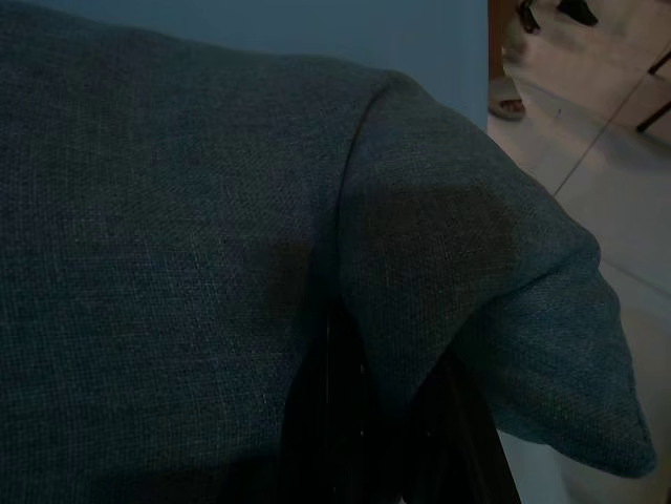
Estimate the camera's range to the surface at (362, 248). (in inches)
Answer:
~3.5 in.
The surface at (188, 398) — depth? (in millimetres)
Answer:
~83 mm.
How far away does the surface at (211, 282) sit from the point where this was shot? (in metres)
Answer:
~0.093 m.
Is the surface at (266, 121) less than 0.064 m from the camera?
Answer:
No.
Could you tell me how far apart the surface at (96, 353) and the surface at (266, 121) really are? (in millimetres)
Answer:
~75 mm.
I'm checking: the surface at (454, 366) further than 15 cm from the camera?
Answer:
No.
